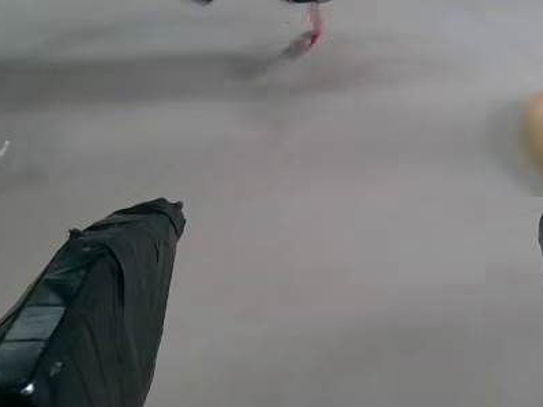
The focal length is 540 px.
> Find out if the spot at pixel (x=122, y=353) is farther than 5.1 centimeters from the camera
Yes
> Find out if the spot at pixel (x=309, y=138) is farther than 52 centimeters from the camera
No
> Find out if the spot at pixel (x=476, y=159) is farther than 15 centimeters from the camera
Yes
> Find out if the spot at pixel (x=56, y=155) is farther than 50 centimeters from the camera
No
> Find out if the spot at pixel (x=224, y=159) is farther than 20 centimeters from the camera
Yes
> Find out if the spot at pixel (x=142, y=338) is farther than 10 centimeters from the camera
No
